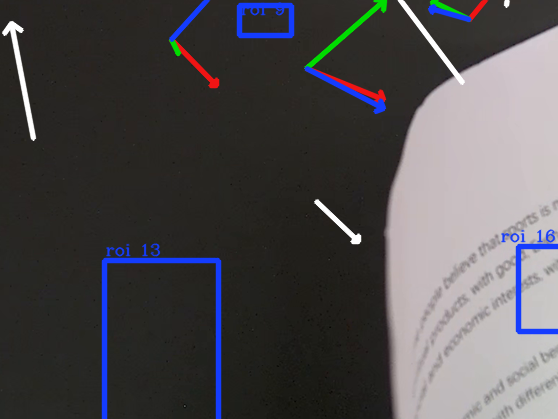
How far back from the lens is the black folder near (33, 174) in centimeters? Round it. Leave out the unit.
11

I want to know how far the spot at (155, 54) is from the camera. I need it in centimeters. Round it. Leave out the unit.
11

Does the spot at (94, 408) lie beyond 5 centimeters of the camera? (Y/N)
Y

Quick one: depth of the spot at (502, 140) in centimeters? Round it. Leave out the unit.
10

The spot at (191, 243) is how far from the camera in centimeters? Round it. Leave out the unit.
11

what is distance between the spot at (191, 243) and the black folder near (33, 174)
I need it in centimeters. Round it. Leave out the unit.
3

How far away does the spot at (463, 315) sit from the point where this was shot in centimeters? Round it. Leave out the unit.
10

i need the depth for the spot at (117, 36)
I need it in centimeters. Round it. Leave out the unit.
11

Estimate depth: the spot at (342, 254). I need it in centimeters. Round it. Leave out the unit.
11

